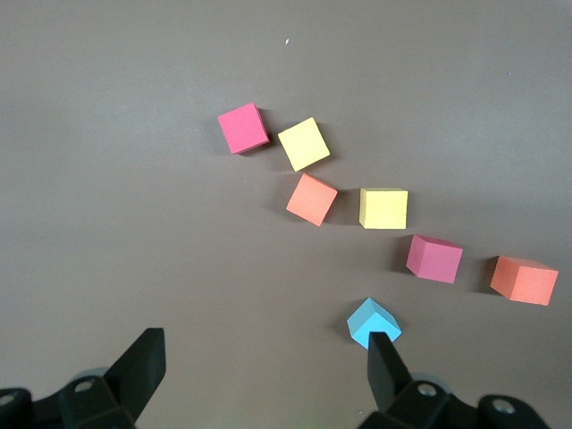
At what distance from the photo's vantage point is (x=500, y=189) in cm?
58.6

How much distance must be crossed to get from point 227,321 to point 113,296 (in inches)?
8.66

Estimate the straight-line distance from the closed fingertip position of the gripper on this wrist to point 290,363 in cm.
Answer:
53.6

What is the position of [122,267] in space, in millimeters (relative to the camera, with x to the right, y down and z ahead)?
(-305, 91, 635)

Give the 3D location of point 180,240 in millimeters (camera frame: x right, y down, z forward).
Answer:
(-195, 40, 622)

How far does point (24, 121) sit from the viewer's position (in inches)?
23.40

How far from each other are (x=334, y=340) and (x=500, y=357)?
310 millimetres

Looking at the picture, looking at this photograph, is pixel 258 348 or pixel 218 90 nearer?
pixel 218 90

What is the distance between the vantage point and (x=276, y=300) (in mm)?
635

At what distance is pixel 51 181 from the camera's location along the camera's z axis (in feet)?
2.01

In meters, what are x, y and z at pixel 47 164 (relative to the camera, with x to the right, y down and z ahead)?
(-0.425, -0.096, 0.606)

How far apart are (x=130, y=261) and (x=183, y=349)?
19.6cm

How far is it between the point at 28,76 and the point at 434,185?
0.71 m

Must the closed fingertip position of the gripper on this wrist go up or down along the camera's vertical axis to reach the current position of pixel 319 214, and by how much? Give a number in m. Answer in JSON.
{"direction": "up", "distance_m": 0.068}

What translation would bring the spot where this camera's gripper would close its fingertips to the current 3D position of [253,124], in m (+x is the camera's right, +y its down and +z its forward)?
(-0.044, -0.205, 0.362)

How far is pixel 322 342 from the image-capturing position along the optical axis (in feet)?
2.12

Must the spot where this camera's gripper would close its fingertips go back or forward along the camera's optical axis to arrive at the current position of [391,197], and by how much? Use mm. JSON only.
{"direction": "forward", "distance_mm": 372}

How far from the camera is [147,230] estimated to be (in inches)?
24.44

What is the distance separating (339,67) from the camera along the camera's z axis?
56.2cm

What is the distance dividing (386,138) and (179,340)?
1.727ft

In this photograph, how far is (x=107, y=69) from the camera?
1.885ft

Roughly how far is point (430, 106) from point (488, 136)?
0.360 ft

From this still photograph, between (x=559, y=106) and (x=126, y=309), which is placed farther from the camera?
(x=126, y=309)

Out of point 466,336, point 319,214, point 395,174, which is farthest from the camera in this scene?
point 466,336

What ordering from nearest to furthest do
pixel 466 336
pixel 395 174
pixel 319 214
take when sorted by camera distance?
pixel 319 214
pixel 395 174
pixel 466 336

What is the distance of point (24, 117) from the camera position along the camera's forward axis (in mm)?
593
